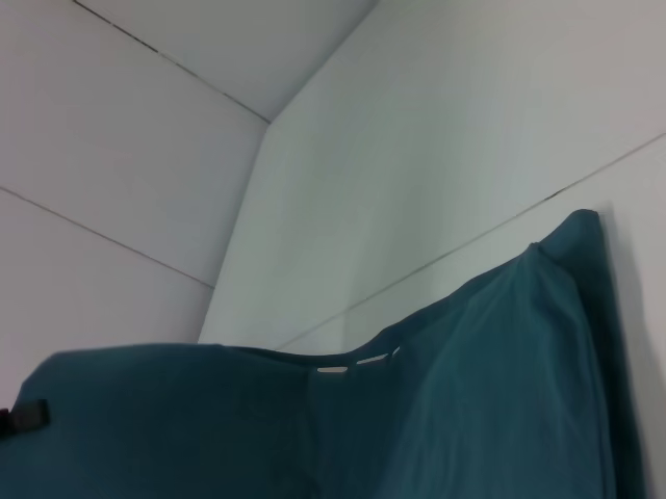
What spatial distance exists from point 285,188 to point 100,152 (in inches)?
12.94

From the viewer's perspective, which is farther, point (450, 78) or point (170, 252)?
point (170, 252)

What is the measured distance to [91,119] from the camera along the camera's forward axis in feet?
3.526

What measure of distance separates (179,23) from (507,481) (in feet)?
3.241

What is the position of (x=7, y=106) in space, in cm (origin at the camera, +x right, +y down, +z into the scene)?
(-52.3, -23.0, 100.4)

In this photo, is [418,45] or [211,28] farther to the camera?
[211,28]

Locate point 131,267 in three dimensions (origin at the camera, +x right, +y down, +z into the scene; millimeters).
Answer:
(-338, 25, 1029)

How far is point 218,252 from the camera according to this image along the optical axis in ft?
3.685

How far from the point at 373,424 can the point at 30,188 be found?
740mm

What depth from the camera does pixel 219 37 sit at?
1.121m

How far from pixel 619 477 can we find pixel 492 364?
0.391 ft

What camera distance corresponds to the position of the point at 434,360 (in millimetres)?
469

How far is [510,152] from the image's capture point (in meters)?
0.515

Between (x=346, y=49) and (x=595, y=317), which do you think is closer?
(x=595, y=317)

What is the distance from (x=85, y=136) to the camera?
106.1 cm

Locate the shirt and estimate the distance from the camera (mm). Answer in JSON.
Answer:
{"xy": [489, 395], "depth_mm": 404}

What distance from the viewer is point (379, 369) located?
521 millimetres

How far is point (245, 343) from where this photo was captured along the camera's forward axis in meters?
0.826
